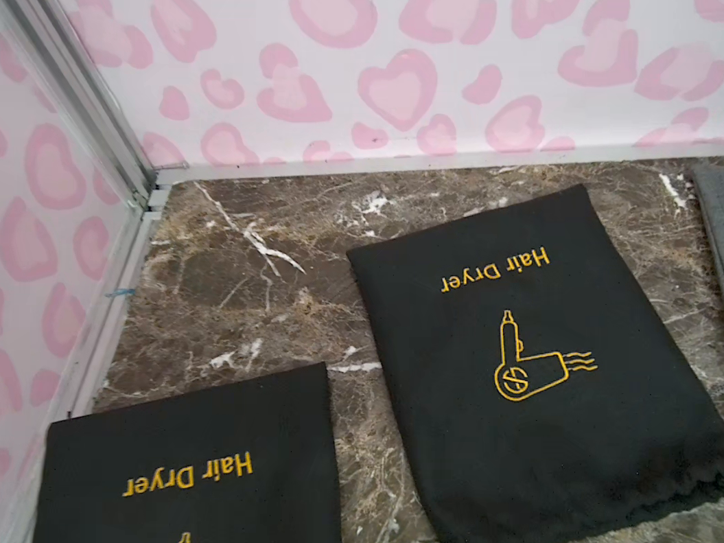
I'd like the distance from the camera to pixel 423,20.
40.3 centimeters.
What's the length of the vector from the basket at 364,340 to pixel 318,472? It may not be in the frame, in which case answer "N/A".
N/A
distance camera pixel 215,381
35.9 centimeters.
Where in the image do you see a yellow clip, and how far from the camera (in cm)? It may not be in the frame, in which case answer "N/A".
N/A
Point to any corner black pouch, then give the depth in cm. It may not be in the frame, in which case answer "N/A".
192,515, 29.9 centimeters
